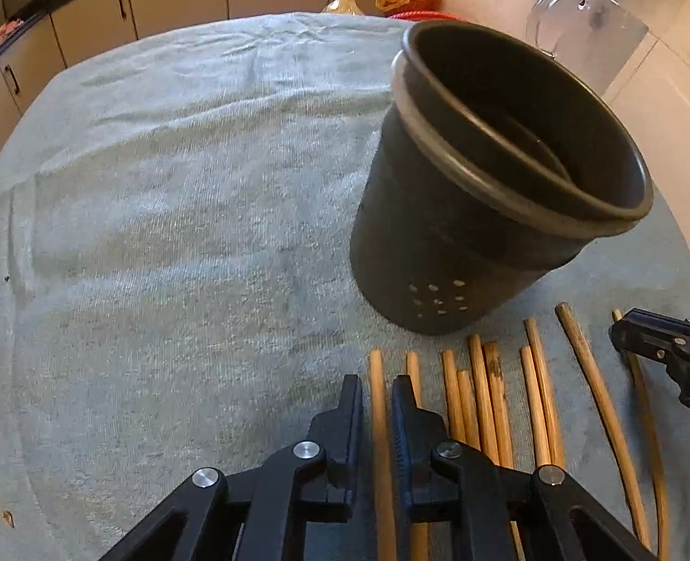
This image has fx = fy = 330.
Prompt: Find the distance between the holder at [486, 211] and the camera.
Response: About 6.5 cm.

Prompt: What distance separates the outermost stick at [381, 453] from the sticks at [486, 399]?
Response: The distance is about 5.0 cm.

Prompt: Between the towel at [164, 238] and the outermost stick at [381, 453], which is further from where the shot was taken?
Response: The towel is farther.

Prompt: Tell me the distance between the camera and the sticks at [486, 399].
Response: Estimated at 12.4 cm.

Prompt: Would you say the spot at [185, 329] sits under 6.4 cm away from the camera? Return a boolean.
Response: false

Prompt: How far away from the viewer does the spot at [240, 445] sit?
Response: 11.0 cm from the camera.

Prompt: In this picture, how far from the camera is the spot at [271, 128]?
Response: About 18.2 cm from the camera.

